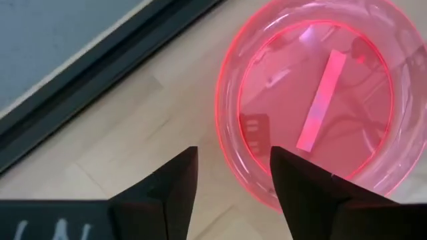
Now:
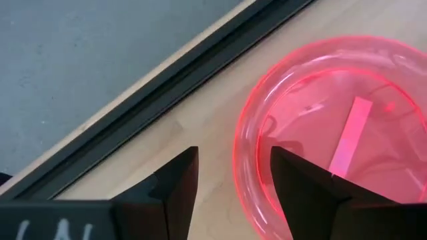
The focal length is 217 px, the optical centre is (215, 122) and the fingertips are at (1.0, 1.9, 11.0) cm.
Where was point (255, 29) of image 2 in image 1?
out of view
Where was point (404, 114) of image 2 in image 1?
[373, 69]
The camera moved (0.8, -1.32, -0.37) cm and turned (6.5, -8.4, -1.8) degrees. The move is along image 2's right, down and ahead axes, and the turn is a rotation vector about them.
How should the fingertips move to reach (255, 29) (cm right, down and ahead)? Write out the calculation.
In image 1: out of view, so can't triangulate
Estimated depth ≈ 14.3 cm
Right of the camera = (x − centre x) × depth ÷ focal length = (255 − 215) × 14.3 ÷ 217 = 2.6 cm
Down from the camera = (y − centre y) × depth ÷ focal length = (29 − 122) × 14.3 ÷ 217 = -6.1 cm
From the fingertips = (right, down, depth) − fingertips = (2.6, -6.1, 14.3) − (1.0, 1.9, 11.0) = (1.6, -8.0, 3.3) cm
If I closed now, would that point be between the fingertips? no
